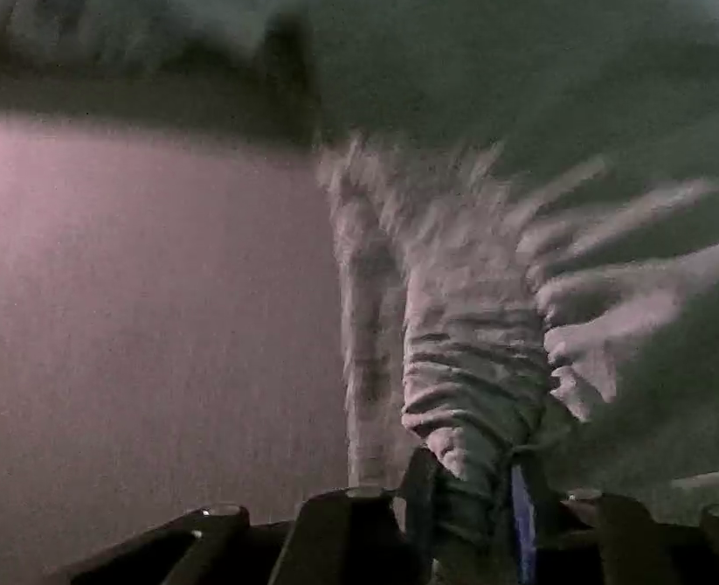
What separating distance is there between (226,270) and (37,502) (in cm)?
14.1

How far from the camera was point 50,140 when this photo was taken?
375mm

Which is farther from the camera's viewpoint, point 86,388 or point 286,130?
point 286,130

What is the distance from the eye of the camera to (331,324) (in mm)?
301

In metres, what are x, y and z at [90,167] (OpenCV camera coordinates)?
(-0.158, -0.071, 0.360)

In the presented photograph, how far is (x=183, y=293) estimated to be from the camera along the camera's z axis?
31.1 centimetres

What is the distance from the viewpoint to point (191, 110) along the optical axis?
38.2 cm

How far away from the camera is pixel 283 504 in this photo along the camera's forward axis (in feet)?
0.827

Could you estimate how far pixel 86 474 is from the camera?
0.256 meters

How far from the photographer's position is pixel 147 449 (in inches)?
10.39

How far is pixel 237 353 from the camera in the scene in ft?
0.958

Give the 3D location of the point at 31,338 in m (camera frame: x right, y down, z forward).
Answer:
(-0.160, 0.022, 0.294)

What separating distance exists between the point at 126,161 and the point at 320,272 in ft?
0.462

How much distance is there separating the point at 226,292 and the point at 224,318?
1.5 cm

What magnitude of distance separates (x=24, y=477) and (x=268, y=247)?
161mm

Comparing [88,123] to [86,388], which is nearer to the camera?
[86,388]

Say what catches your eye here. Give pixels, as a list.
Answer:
- towel (476, 365)
